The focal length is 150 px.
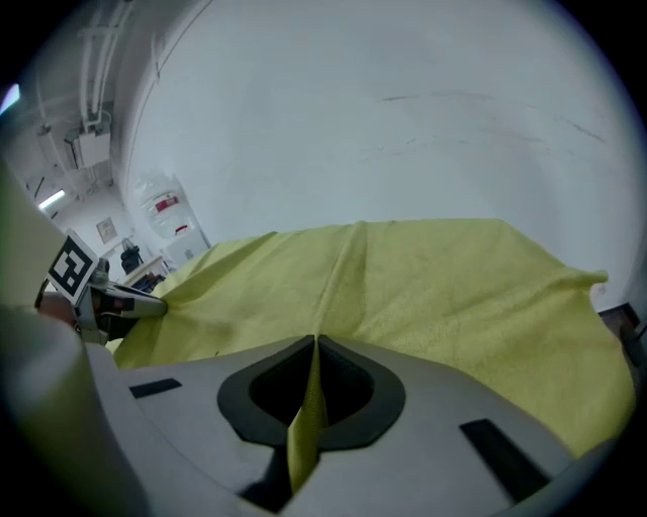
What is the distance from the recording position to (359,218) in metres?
0.491

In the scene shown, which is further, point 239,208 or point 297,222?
point 239,208

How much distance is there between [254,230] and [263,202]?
0.172 meters

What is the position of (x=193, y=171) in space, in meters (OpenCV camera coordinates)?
(-0.741, -0.497, 0.645)

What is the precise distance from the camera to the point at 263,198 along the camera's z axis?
0.586m

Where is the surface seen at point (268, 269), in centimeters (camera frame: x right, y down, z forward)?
(-9.5, 1.9, 25.5)

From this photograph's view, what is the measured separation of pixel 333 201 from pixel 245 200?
418 millimetres

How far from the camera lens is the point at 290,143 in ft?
1.419

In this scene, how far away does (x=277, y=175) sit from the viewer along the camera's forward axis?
51.0cm

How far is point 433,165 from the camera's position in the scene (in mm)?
324

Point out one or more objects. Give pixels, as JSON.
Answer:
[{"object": "tablecloth", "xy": [306, 403]}]

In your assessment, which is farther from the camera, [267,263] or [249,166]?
[249,166]

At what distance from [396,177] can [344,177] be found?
0.156 m

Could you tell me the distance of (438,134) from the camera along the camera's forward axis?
0.277 meters

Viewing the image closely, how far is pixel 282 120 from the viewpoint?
396mm

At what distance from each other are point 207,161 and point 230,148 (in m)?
0.200

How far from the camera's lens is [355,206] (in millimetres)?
475

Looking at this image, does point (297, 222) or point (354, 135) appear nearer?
point (354, 135)
